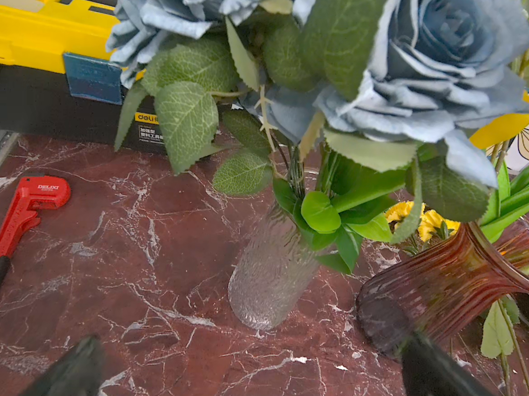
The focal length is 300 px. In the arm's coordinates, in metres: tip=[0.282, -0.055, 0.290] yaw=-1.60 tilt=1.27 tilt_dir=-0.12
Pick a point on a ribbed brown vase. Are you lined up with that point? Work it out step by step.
Ribbed brown vase: pixel (452, 293)
Where the gripper would land, going straight down: below the picture
Error right in the picture ≈ 0.247 m
Error up in the picture ≈ 0.102 m
Picture right, in the arm's axes = (cos(yaw), sin(yaw)) = (cos(-1.60), sin(-1.60)) = (-0.029, -1.000)
Picture up, in the arm's axes = (-sin(yaw), cos(yaw)) = (1.000, -0.029)
Move = error right × picture right + error up × picture up = 0.247 × (-0.029, -1.000) + 0.102 × (1.000, -0.029) = (0.095, -0.250) m
Target = tip + move = (0.282, -0.055) + (0.095, -0.250) = (0.377, -0.305) m
Length of the move = √(0.095² + (-0.250)²) = 0.267 m
Lined up (within 0.02 m)? 0.267 ≥ 0.02, so no
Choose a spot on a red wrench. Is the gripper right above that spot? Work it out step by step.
Red wrench: pixel (7, 250)
Where the gripper would land, going straight down: below the picture
Error right in the picture ≈ -0.211 m
Error up in the picture ≈ 0.155 m
Picture right, in the arm's axes = (cos(yaw), sin(yaw)) = (cos(-1.60), sin(-1.60)) = (-0.029, -1.000)
Picture up, in the arm's axes = (-sin(yaw), cos(yaw)) = (1.000, -0.029)
Move = error right × picture right + error up × picture up = -0.211 × (-0.029, -1.000) + 0.155 × (1.000, -0.029) = (0.161, 0.207) m
Target = tip + move = (0.282, -0.055) + (0.161, 0.207) = (0.443, 0.152) m
Length of the move = √(0.161² + 0.207²) = 0.262 m
Lined up (within 0.02 m)? 0.262 ≥ 0.02, so no
